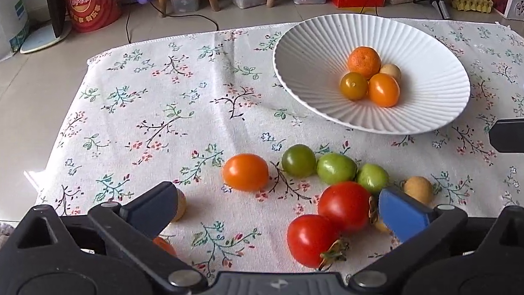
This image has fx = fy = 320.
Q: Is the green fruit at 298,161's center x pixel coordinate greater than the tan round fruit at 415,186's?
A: no
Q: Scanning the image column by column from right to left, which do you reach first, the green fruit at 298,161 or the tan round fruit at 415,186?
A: the tan round fruit
